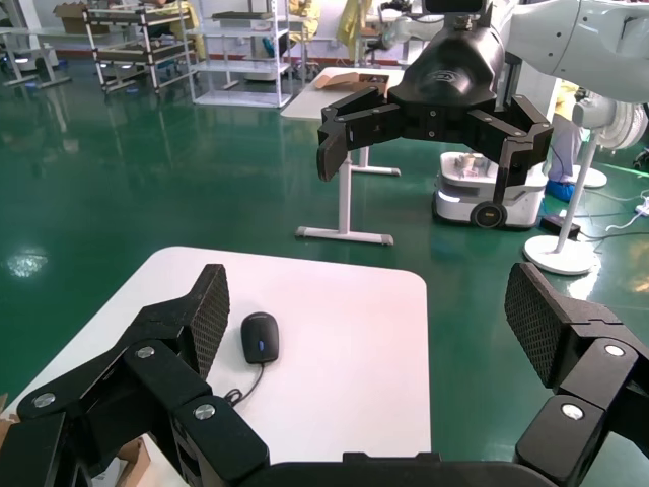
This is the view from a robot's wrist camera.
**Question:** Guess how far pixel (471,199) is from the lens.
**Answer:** About 2281 millimeters

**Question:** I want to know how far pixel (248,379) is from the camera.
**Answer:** About 660 millimeters

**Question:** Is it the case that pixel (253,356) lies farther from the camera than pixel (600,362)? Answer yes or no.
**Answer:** Yes

